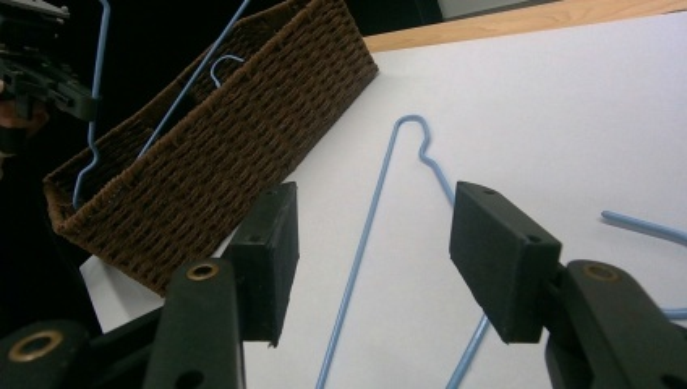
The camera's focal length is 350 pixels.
Question: Which is more close to camera, the spot at <394, 282> or the spot at <485, 370>?
Answer: the spot at <485, 370>

Question: The spot at <482, 26> and the spot at <227, 166>: which of them is farther from the lens?
Answer: the spot at <482, 26>

Question: Relative to the camera, is the spot at <238, 282> farther off than the spot at <433, 282>?
Answer: no

